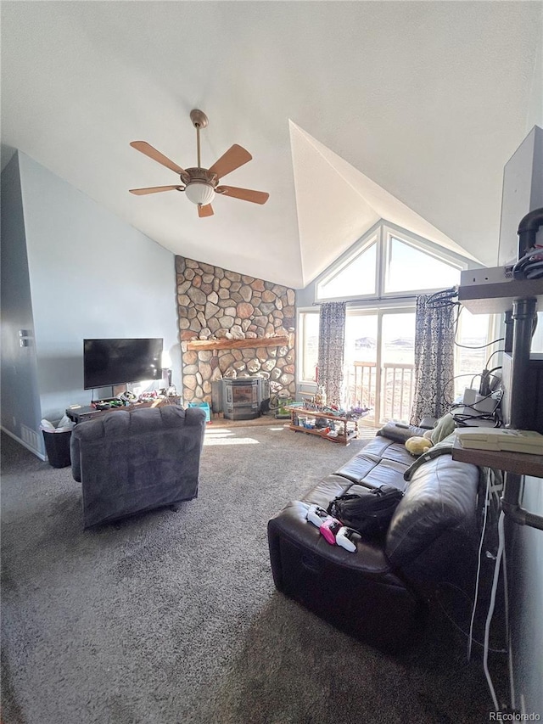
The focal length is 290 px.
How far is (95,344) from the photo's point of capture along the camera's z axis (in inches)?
140

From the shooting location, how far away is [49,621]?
1.50 meters

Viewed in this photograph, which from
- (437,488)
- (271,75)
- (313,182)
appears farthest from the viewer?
(313,182)

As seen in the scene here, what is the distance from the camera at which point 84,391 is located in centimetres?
377

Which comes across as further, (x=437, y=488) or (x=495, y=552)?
(x=495, y=552)

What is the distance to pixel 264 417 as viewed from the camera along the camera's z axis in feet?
17.5

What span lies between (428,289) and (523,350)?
3906 millimetres

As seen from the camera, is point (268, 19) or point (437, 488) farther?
point (268, 19)

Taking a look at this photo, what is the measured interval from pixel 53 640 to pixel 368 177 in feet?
12.7

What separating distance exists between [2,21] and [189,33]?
1.35m

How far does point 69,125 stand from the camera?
276 cm

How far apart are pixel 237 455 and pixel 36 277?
317 cm

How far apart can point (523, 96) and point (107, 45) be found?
2713 mm

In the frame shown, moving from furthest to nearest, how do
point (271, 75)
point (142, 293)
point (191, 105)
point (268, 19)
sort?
point (142, 293) > point (191, 105) > point (271, 75) > point (268, 19)

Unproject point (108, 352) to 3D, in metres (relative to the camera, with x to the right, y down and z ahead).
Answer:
(-2.12, -0.12, 3.71)

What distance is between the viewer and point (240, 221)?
3594mm

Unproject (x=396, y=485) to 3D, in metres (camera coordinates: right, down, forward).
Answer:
(0.92, 0.91, 2.11)

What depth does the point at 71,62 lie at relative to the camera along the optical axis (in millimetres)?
2186

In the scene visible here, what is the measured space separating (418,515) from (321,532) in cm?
49

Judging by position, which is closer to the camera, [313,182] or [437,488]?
[437,488]

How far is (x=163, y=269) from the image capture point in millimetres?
4820

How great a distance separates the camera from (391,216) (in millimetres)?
3703

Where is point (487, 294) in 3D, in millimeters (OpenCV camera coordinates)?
(529, -164, 701)
